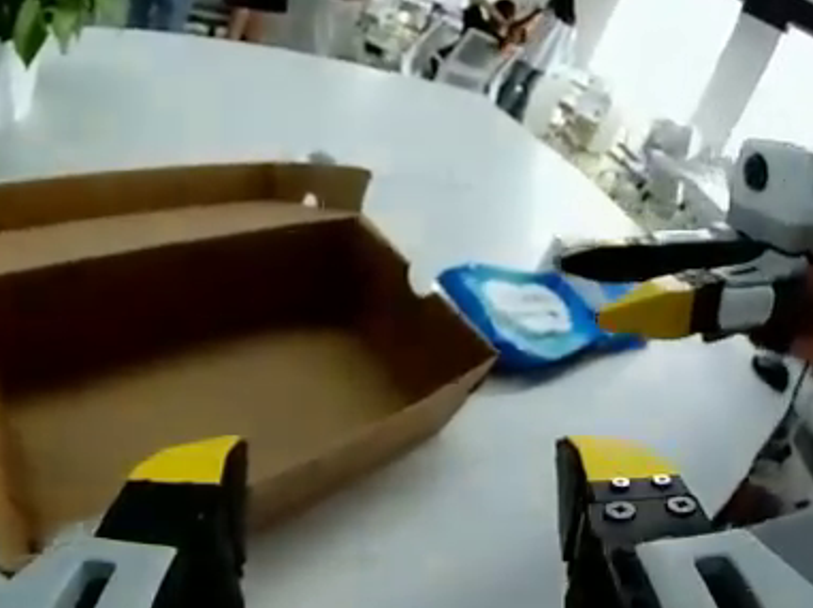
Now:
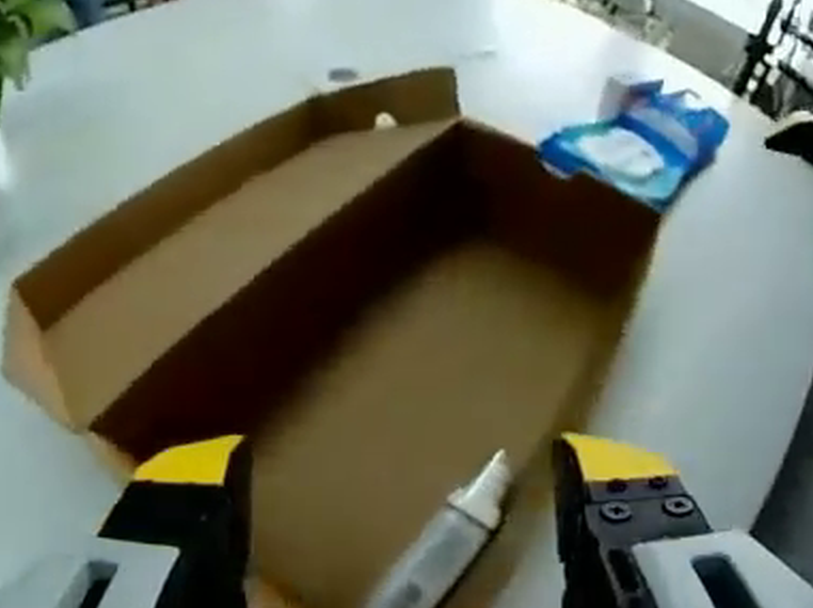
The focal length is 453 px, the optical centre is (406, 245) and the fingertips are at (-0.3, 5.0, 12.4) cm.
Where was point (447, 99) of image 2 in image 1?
[356, 195]
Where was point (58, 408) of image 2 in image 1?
out of view
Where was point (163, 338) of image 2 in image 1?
[47, 258]
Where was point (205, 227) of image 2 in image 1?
[145, 220]
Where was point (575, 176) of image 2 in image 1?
[429, 295]
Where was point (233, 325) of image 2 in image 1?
[101, 284]
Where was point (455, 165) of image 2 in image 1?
[342, 254]
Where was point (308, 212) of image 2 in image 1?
[205, 230]
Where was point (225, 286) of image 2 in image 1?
[112, 247]
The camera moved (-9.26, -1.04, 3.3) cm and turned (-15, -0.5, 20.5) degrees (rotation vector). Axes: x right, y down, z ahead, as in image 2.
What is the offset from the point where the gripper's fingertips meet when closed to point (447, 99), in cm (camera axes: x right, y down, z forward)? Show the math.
Match in image 1: (356, 195)
Lens distortion: small
With the camera's turn undone = (356, 195) rotated by (15, 0.5, -20.5) degrees = (320, 93)
Shift in x = 320 - 447 = -127 px
Pixels from centre = 320 - 406 = -86 px
Depth = (focal length × move right - pixels from centre × move ahead) / shift = (453 × (-9.26) - (-86) × 3.3) / (-127) = (-4194.78 - (-283.8)) / (-127) = -3910.98 / (-127) = 30.8 cm
Right of the camera ≈ 2.9 cm
Down from the camera ≈ -10.3 cm
From the fingertips = (right, down, depth) - fingertips = (2.9, -10.3, 30.8) - (-0.3, 5.0, 12.4) = (3.2, -15.3, 18.4) cm
Between the fingers? no
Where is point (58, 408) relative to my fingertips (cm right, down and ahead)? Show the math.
Match in image 1: out of view, so can't triangulate
Estimated depth ≈ 13.5 cm
Right of the camera ≈ -14.2 cm
Down from the camera ≈ 6.7 cm
From the fingertips = (right, down, depth) - fingertips = (-14.2, 6.7, 13.5) - (-0.3, 5.0, 12.4) = (-13.9, 1.7, 1.1) cm
Between the fingers? no
